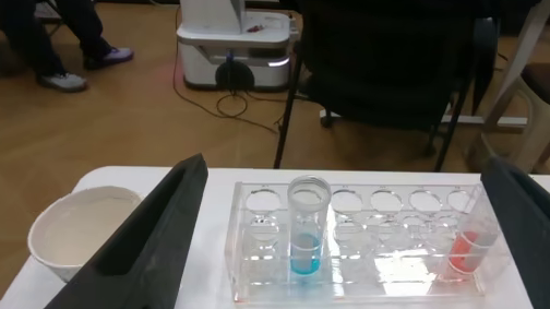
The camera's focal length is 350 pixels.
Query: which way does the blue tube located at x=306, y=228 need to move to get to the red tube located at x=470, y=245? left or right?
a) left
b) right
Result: b
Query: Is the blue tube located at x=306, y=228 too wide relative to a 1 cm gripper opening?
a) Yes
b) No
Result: a
